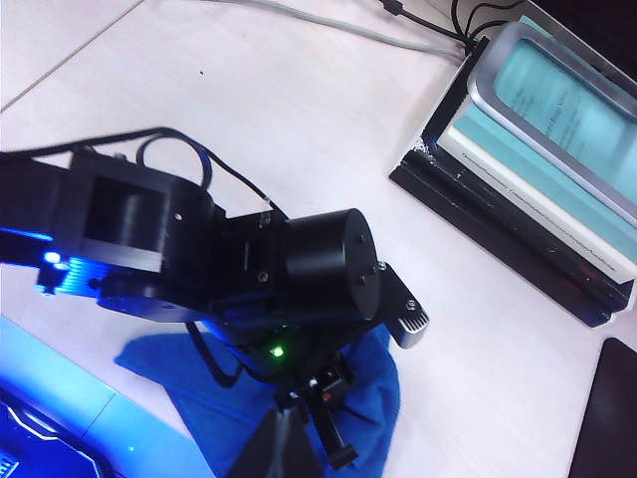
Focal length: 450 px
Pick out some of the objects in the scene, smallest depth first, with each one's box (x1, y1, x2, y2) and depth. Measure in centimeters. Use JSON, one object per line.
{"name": "blue cloth", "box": [115, 327, 399, 478], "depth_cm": 36.5}
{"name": "silver framed case", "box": [468, 22, 637, 228], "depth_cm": 44.8}
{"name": "teal book", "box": [454, 105, 637, 262], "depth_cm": 44.9}
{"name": "black flat device", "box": [568, 338, 637, 478], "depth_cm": 47.5}

